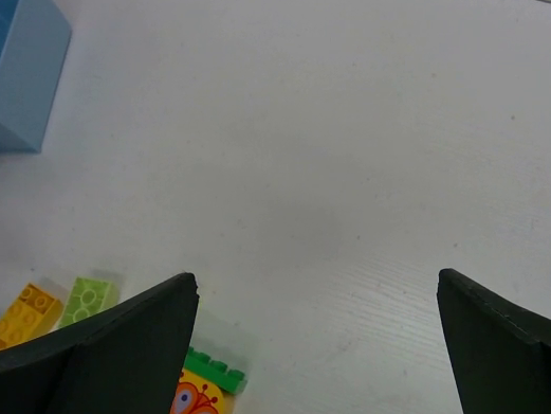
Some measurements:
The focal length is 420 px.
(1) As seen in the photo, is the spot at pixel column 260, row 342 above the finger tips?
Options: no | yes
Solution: no
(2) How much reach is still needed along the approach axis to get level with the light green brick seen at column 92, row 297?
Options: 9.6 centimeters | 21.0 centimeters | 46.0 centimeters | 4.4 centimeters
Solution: 9.6 centimeters
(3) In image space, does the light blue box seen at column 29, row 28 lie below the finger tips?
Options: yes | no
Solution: no
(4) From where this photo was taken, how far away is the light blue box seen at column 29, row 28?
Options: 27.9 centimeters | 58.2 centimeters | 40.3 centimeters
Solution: 40.3 centimeters
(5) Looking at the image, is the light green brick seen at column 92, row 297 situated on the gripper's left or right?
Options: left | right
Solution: left
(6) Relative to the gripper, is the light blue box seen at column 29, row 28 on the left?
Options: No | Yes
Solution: Yes
